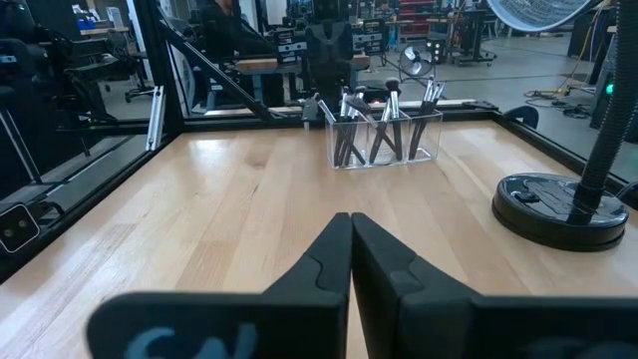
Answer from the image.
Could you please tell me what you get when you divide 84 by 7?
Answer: Dividing 84 by 7 gives 12.
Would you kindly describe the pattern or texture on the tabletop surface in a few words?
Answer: Light wood grain planks
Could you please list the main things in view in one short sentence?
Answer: There is a wooden table, a clear container of brushes, a round black base with a flexible neck, a black gripper, and a workshop in the background.
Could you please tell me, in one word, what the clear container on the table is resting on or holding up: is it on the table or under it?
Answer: On
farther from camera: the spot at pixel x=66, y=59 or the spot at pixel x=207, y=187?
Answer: the spot at pixel x=66, y=59
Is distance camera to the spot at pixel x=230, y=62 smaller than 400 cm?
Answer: yes
